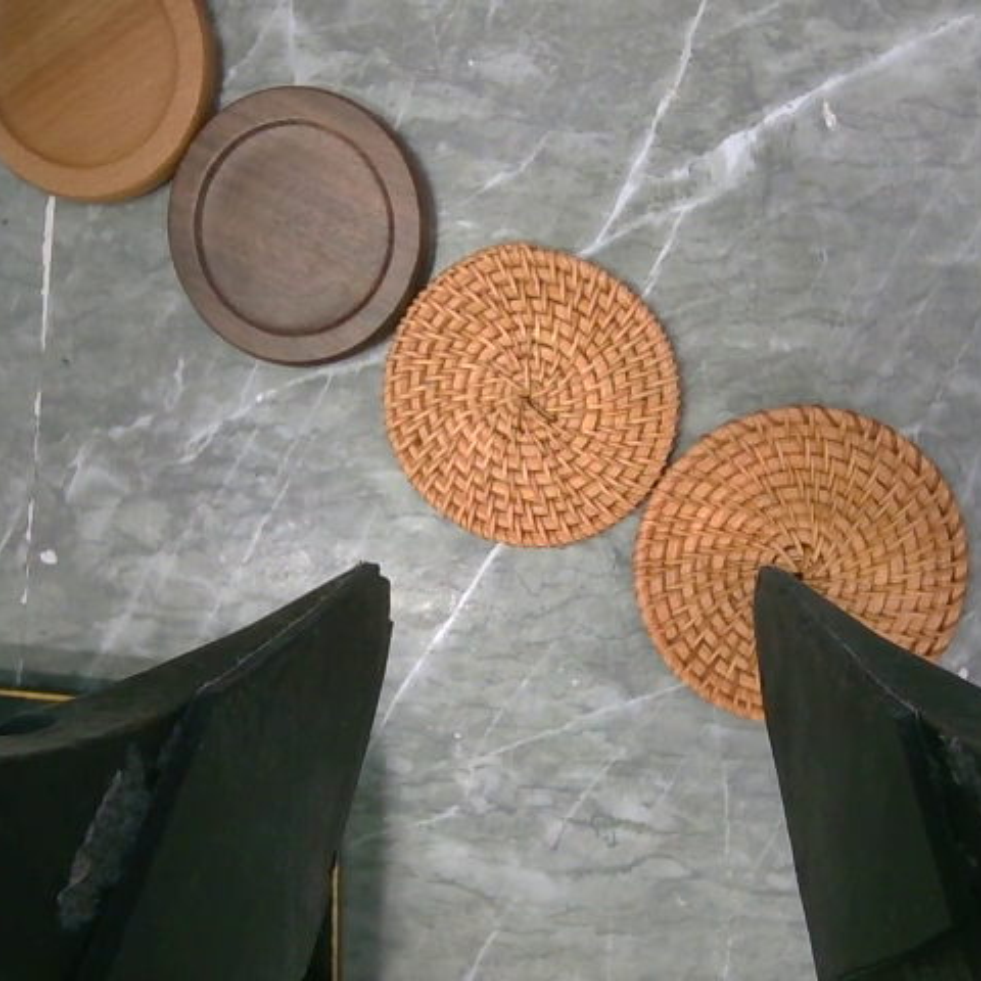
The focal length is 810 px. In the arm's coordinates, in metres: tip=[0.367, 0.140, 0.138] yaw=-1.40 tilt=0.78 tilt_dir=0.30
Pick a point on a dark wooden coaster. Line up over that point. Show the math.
Dark wooden coaster: pixel (299, 203)
Going straight down, the gripper lands at: (628, 508)
Error right in the picture ≈ -0.109 m
Error up in the picture ≈ 0.100 m
Picture right, in the arm's axes = (cos(yaw), sin(yaw)) = (cos(-1.40), sin(-1.40)) = (0.170, -0.985)
Picture up, in the arm's axes = (-sin(yaw), cos(yaw)) = (0.985, 0.170)
Move = error right × picture right + error up × picture up = -0.109 × (0.170, -0.985) + 0.100 × (0.985, 0.170) = (0.080, 0.124) m
New position = tip + move = (0.367, 0.140) + (0.080, 0.124) = (0.447, 0.264) m
Distance to move = √(0.080² + 0.124²) = 0.148 m
Lined up before the move (within 0.02 m)? 0.148 ≥ 0.02, so no
